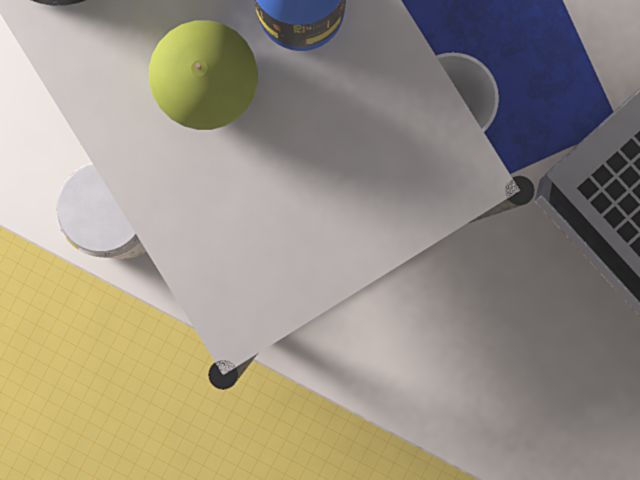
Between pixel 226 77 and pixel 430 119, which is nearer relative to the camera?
pixel 226 77

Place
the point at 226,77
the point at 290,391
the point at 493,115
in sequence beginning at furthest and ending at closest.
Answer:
1. the point at 290,391
2. the point at 493,115
3. the point at 226,77

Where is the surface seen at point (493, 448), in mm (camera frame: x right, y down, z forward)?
(170, 205, 1379)

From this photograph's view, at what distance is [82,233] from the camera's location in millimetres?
1245

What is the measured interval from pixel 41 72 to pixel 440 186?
0.771 feet

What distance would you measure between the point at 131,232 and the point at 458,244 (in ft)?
1.096

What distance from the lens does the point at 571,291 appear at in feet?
4.537

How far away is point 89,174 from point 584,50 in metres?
0.504

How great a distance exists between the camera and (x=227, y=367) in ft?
2.600

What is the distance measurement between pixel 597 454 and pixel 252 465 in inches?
34.30

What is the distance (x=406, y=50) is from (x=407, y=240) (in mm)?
108

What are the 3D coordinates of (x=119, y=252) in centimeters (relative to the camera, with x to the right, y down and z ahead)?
(-18.0, 1.1, 126.2)

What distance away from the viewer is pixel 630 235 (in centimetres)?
137.1

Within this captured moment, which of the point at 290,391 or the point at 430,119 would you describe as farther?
the point at 290,391

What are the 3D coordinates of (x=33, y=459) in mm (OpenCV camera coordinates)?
(-439, 336, 2154)

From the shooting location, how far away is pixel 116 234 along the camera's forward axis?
1245mm

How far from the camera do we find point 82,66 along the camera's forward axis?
0.797 m

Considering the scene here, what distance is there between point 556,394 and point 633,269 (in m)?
0.144

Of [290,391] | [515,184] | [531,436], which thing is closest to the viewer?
[515,184]

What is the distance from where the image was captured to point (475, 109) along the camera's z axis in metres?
1.364

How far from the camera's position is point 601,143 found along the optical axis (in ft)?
4.509

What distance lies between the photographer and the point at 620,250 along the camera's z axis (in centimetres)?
137.2
